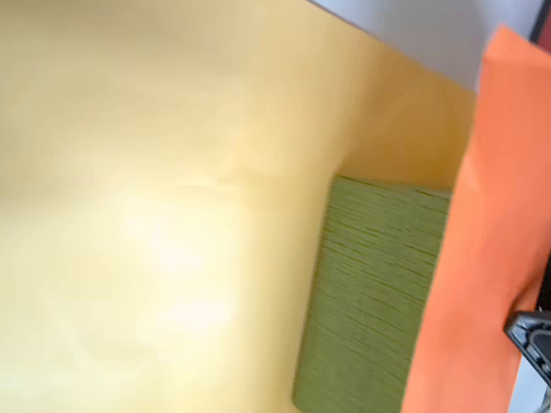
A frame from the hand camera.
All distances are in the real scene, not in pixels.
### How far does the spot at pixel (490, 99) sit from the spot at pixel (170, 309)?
I get 149 mm.

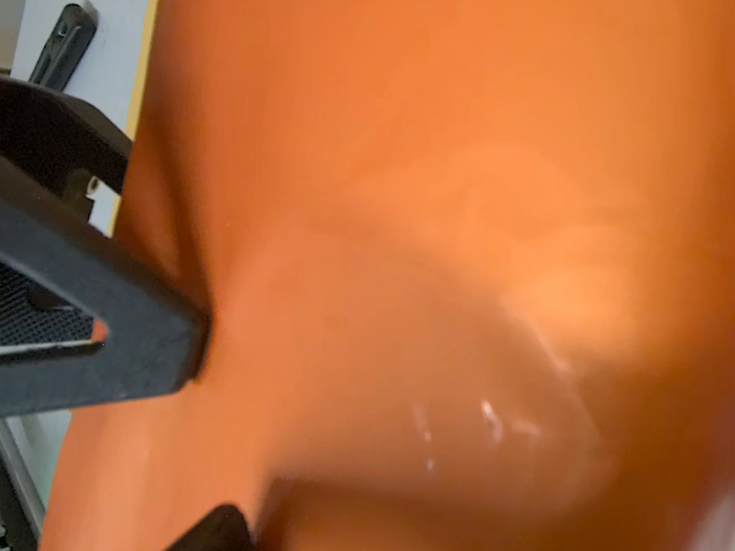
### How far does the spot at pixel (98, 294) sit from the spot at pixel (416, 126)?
I get 70 mm.

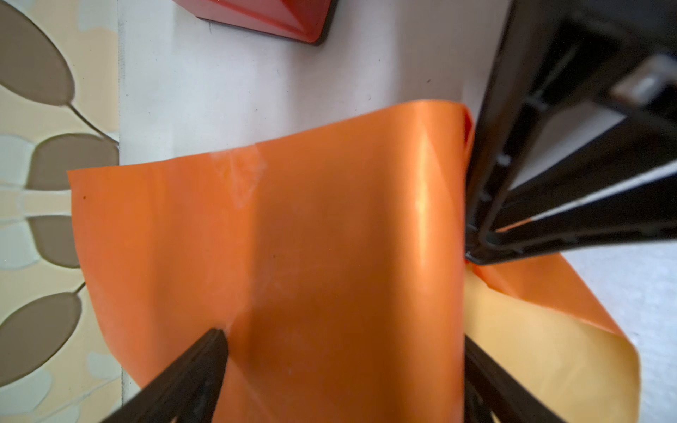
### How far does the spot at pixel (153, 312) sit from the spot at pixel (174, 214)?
I get 58 mm.

